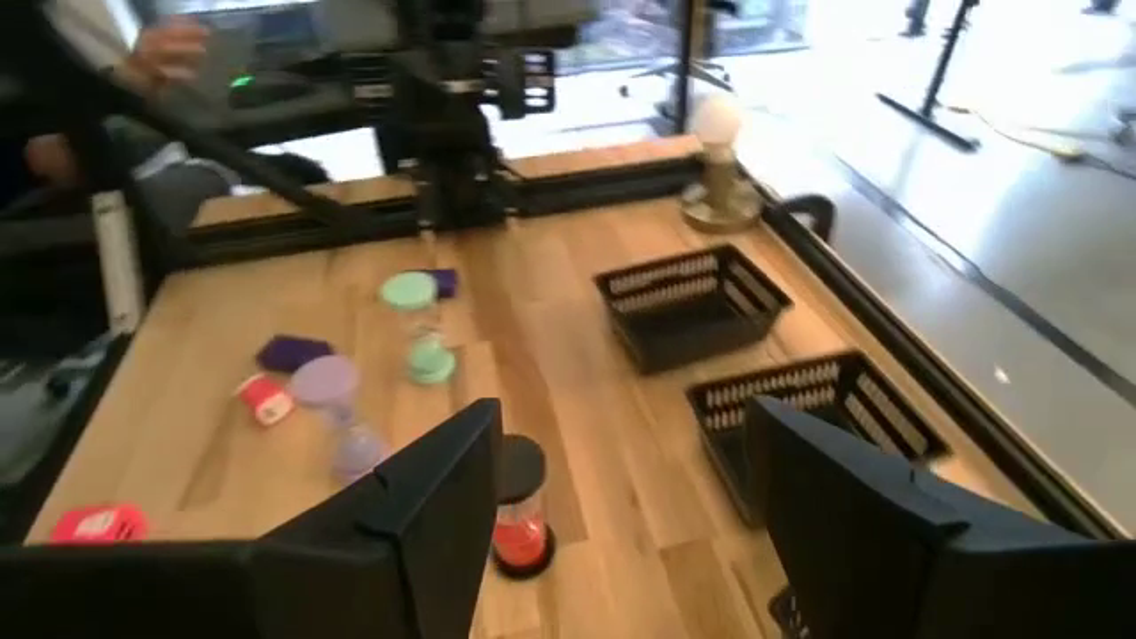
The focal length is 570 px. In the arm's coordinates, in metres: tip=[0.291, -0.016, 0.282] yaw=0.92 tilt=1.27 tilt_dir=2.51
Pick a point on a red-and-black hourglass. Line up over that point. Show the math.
Red-and-black hourglass: pixel (519, 517)
Where the gripper would land: below the image
Error right in the image ≈ -0.064 m
Error up in the image ≈ 0.124 m
Image right, in the arm's axes = (cos(yaw), sin(yaw)) = (cos(0.92), sin(0.92)) = (0.606, 0.796)
Image up, in the arm's axes = (-sin(yaw), cos(yaw)) = (-0.796, 0.606)
Move = error right × image right + error up × image up = -0.064 × (0.606, 0.796) + 0.124 × (-0.796, 0.606) = (-0.137, 0.024) m
Goal = tip + move = (0.291, -0.016) + (-0.137, 0.024) = (0.154, 0.008) m
Distance to move = √((-0.137)² + 0.024²) = 0.139 m
Already lined up (within 0.02 m)? 0.139 ≥ 0.02, so no
